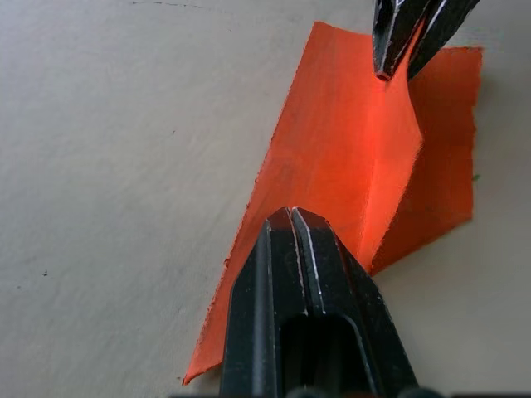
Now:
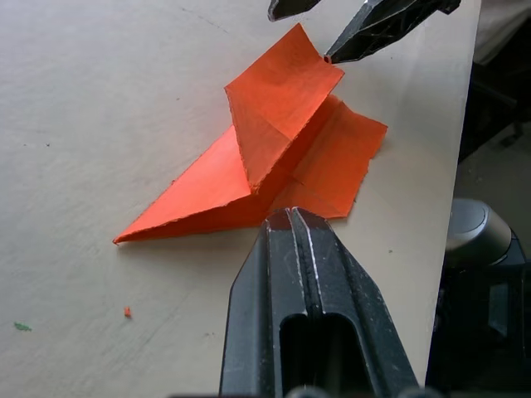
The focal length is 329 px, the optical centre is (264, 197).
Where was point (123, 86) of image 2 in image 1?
[104, 146]
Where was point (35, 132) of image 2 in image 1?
[22, 266]
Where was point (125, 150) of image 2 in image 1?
[142, 239]
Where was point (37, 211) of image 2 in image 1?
[66, 384]
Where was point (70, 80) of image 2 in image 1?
[38, 170]
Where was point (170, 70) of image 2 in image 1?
[153, 94]
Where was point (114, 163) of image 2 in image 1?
[135, 266]
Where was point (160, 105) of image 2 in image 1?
[160, 151]
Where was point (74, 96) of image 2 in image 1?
[50, 191]
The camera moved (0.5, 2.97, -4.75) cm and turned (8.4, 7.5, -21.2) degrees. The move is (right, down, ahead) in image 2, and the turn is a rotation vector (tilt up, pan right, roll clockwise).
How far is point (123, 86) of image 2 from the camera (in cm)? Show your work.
In image 1: (104, 146)
Lens distortion: small
Corrected for the turn = (104, 146) rotated by (-8.4, -7.5, 21.2) degrees = (75, 127)
Shift in x = 75 − 123 = -48 px
Pixels from centre = 75 − 264 = -189 px
Depth = (focal length × move right − pixels from centre × move ahead) / shift = (329 × 0.5 − (-189) × (-4.75)) / (-48) = (164.5 − 897.75) / (-48) = -733.25 / (-48) = 15.3 cm
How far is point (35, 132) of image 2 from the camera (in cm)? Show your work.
In image 1: (22, 266)
Lens distortion: small
Corrected for the turn = (22, 266) rotated by (-8.4, -7.5, 21.2) degrees = (-78, 212)
Shift in x = -78 − 35 = -113 px
Pixels from centre = -78 − 264 = -342 px
Depth = (focal length × move right − pixels from centre × move ahead) / shift = (329 × 0.5 − (-342) × (-4.75)) / (-113) = (164.5 − 1624.5) / (-113) = -1460 / (-113) = 12.9 cm
